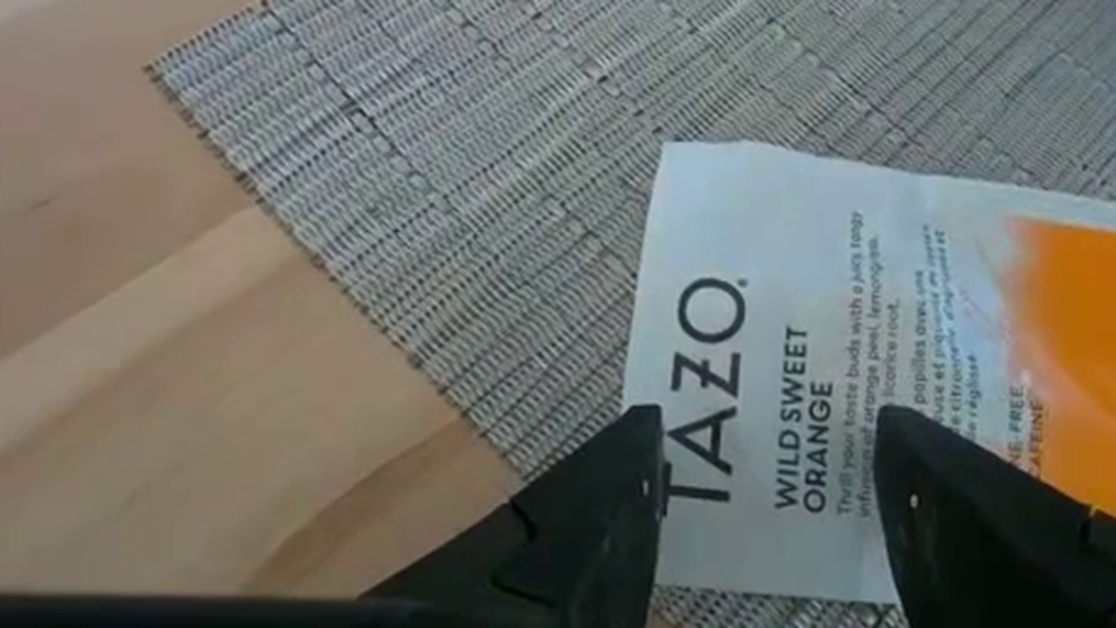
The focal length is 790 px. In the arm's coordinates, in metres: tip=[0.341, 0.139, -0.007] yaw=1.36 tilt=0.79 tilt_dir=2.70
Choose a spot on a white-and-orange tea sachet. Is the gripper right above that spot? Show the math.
White-and-orange tea sachet: at (887, 370)
Going straight down, the gripper lands at: (725, 460)
Offset right in the picture ≈ 0.026 m
Offset up in the picture ≈ 0.015 m
Picture right, in the arm's axes = (cos(yaw), sin(yaw)) = (cos(1.36), sin(1.36)) = (0.209, 0.978)
Picture up, in the arm's axes = (-sin(yaw), cos(yaw)) = (-0.978, 0.209)
Move = offset right × picture right + offset up × picture up = 0.026 × (0.209, 0.978) + 0.015 × (-0.978, 0.209) = (-0.009, 0.029) m
Goal = tip + move = (0.341, 0.139) + (-0.009, 0.029) = (0.332, 0.168) m
Distance to move = √((-0.009)² + 0.029²) = 0.030 m
Lined up (within 0.02 m)? 0.030 ≥ 0.02, so no
